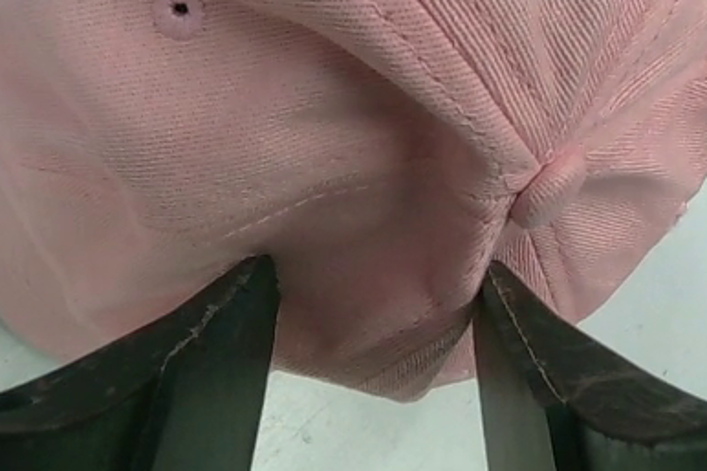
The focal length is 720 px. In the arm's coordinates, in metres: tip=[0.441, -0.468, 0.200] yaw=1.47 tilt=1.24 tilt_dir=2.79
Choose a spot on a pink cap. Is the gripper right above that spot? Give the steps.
Pink cap: at (387, 21)
Going straight down, the gripper lands at: (370, 274)
Gap right in the picture: about -0.032 m (as if seen from straight overhead; perspective puts the point's pixel right of the landing spot)
Gap up in the picture: about 0.024 m
Picture right, in the arm's axes = (cos(yaw), sin(yaw)) = (cos(1.47), sin(1.47)) = (0.101, 0.995)
Picture up, in the arm's axes = (-sin(yaw), cos(yaw)) = (-0.995, 0.101)
Move = gap right * picture right + gap up * picture up = -0.032 * (0.101, 0.995) + 0.024 * (-0.995, 0.101) = (-0.027, -0.029) m
Goal = tip + move = (0.441, -0.468) + (-0.027, -0.029) = (0.414, -0.497) m
Distance to move = sqrt((-0.027)^2 + (-0.029)^2) = 0.040 m
Lined up (within 0.02 m)? 0.040 >= 0.02, so no
